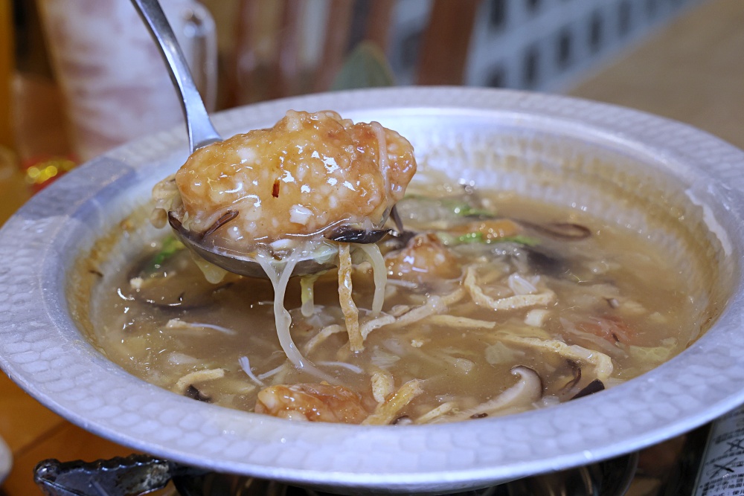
open gripper how much for the battered shrimp piece near (x=296, y=178)? Reply in plain English.
Answer:
Looks like 3.9 cm.
How long is the battered shrimp piece near (x=296, y=178) please? Reply in plain English.
Answer:
I'd say 7.5 cm.
In the real world, how long is the soup broth? Reply in plain English.
Answer:
Around 20.9 cm long.
The soup broth is how far from the camera? Reply in plain English.
Answer:
Approximately 37.0 cm.
